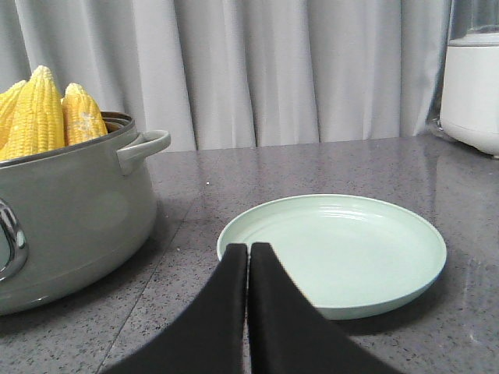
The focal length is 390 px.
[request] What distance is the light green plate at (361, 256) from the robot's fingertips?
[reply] ~26.1 centimeters
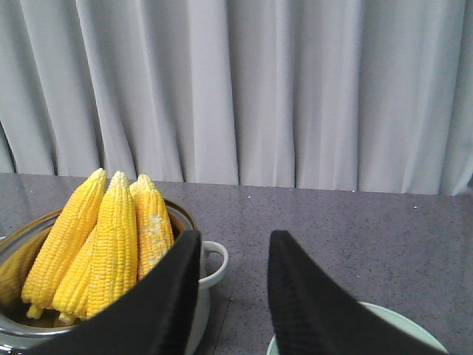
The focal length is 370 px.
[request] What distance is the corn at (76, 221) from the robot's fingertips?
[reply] ~39.5 centimeters
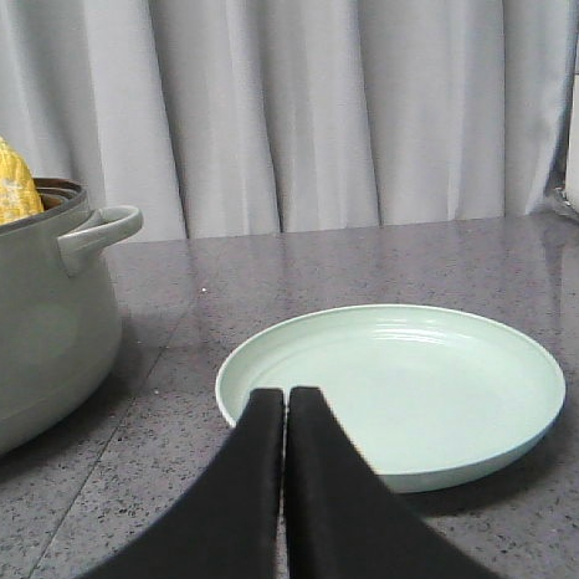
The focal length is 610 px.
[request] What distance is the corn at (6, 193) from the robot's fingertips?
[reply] ~36.9 centimeters
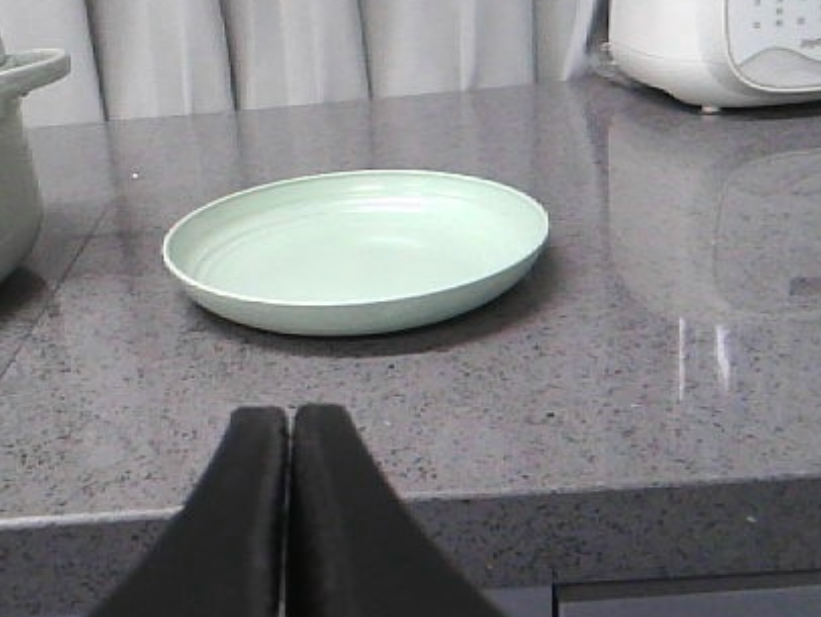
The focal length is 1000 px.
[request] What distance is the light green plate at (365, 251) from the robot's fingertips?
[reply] ~42.7 centimeters
